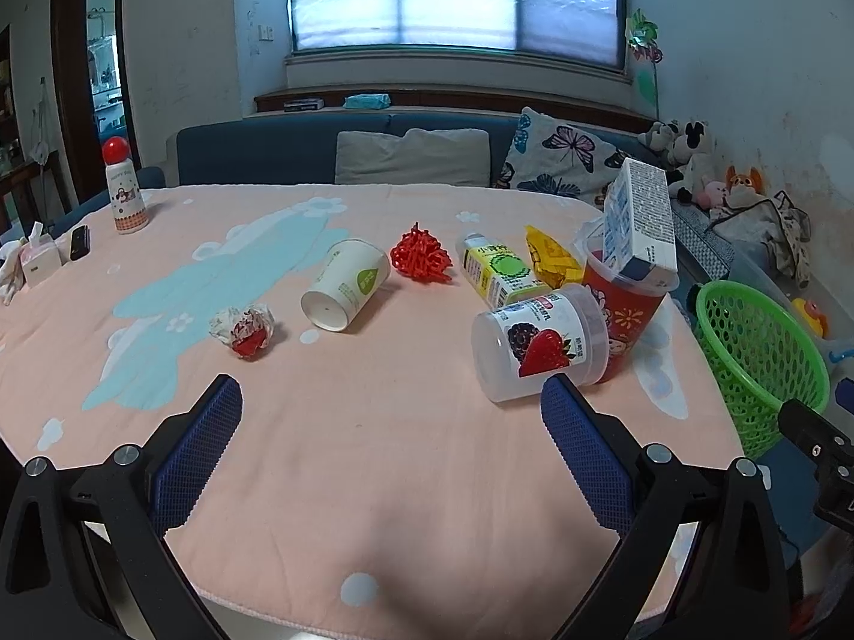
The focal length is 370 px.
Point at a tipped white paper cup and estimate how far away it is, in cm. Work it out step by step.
Location: (345, 283)
Edge pixels: (311, 322), (373, 245)
Size in pixels = sqrt((373 - 311)^2 + (322 - 245)^2) = 99 px
Actual size ≈ 10.1 cm
Depth = focal length * actual size / size in pixels = 370 * 10.1 / 99 = 37.7 cm
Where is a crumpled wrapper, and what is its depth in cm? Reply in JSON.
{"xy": [243, 329], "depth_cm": 31.1}
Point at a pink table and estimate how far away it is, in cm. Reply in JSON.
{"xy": [389, 466], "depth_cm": 23.8}
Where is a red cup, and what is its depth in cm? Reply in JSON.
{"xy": [626, 313], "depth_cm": 23.9}
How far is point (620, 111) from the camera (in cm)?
146.3
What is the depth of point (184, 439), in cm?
7.2
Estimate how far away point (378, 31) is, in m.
1.835
